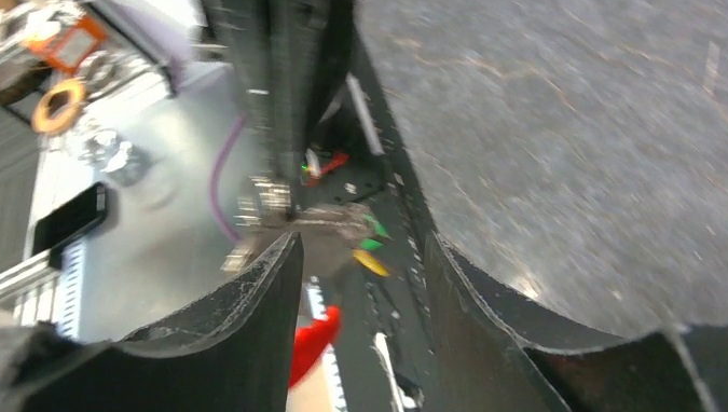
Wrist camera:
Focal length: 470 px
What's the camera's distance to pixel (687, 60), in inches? Roughly 18.2 inches.
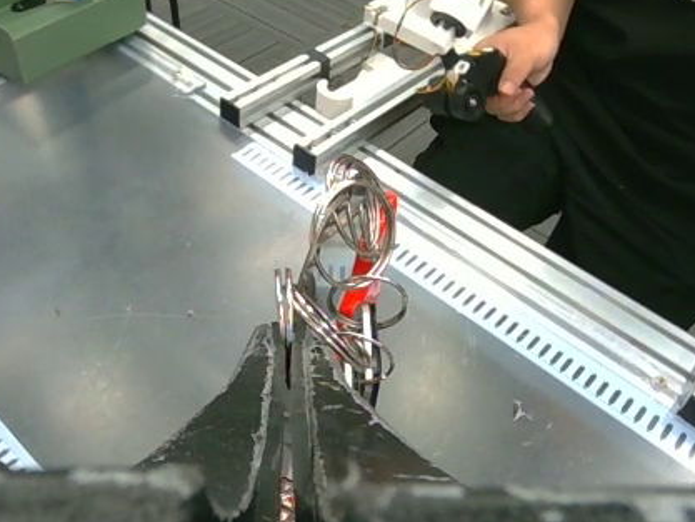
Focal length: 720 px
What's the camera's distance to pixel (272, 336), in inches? Roughly 5.2 inches.
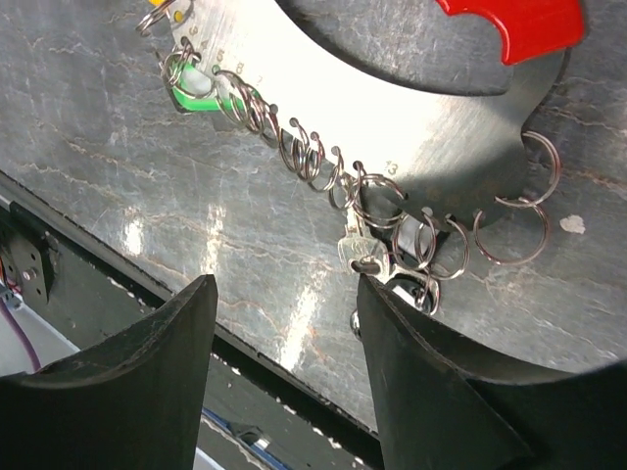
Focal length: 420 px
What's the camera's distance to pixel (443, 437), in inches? Roughly 2.7 inches.
